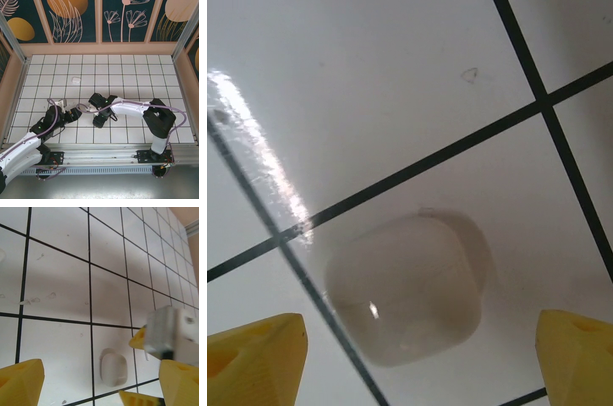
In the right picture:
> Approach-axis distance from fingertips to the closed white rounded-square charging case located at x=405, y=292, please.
Roughly 0.012 m ahead of the tips.
